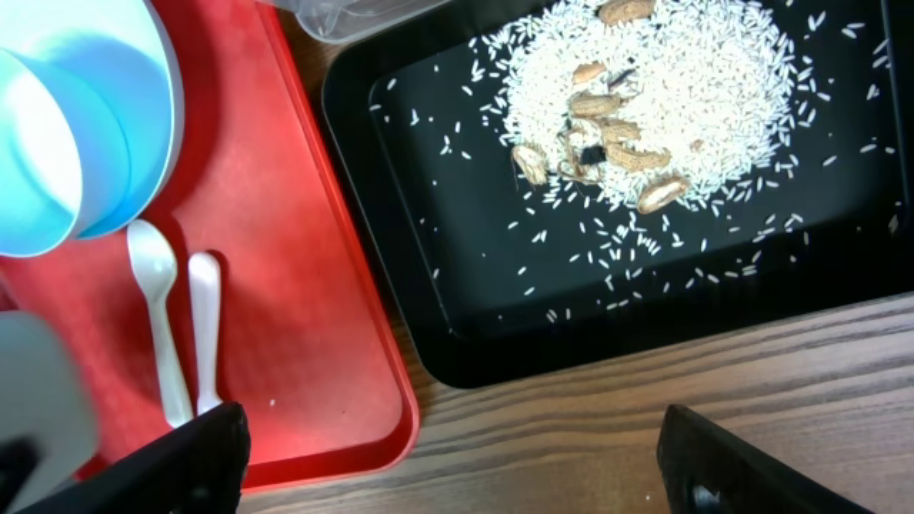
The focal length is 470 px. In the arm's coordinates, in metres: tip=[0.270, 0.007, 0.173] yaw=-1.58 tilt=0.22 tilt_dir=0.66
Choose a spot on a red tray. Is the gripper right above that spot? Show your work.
Red tray: pixel (249, 206)
Where the gripper would land: (498, 239)
Error right in the image ≈ -0.155 m
Error up in the image ≈ 0.015 m
Image right, in the arm's axes = (cos(yaw), sin(yaw)) = (cos(-1.58), sin(-1.58)) = (-0.009, -1.000)
Image up, in the arm's axes = (-sin(yaw), cos(yaw)) = (1.000, -0.009)
Move = error right · image right + error up · image up = -0.155 · (-0.009, -1.000) + 0.015 · (1.000, -0.009) = (0.016, 0.155) m
New position = tip + move = (0.270, 0.007) + (0.016, 0.155) = (0.286, 0.162) m
Length of the move = √(0.016² + 0.155²) = 0.156 m
Lined up (within 0.02 m)? 0.156 ≥ 0.02, so no
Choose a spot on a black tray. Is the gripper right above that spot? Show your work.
Black tray: pixel (439, 204)
Where the gripper would land: (498, 239)
Error right in the image ≈ -0.034 m
Error up in the image ≈ 0.019 m
Image right, in the arm's axes = (cos(yaw), sin(yaw)) = (cos(-1.58), sin(-1.58)) = (-0.009, -1.000)
Image up, in the arm's axes = (-sin(yaw), cos(yaw)) = (1.000, -0.009)
Move = error right · image right + error up · image up = -0.034 · (-0.009, -1.000) + 0.019 · (1.000, -0.009) = (0.019, 0.034) m
New position = tip + move = (0.270, 0.007) + (0.019, 0.034) = (0.289, 0.041) m
Length of the move = √(0.019² + 0.034²) = 0.039 m
Lined up (within 0.02 m)? 0.039 ≥ 0.02, so no
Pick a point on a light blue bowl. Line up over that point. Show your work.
Light blue bowl: pixel (100, 37)
Where the gripper would land: (498, 239)
Error right in the image ≈ -0.235 m
Error up in the image ≈ 0.113 m
Image right, in the arm's axes = (cos(yaw), sin(yaw)) = (cos(-1.58), sin(-1.58)) = (-0.009, -1.000)
Image up, in the arm's axes = (-sin(yaw), cos(yaw)) = (1.000, -0.009)
Move = error right · image right + error up · image up = -0.235 · (-0.009, -1.000) + 0.113 · (1.000, -0.009) = (0.115, 0.234) m
New position = tip + move = (0.270, 0.007) + (0.115, 0.234) = (0.385, 0.241) m
Length of the move = √(0.115² + 0.234²) = 0.261 m
Already lined up (within 0.02 m)? 0.261 ≥ 0.02, so no
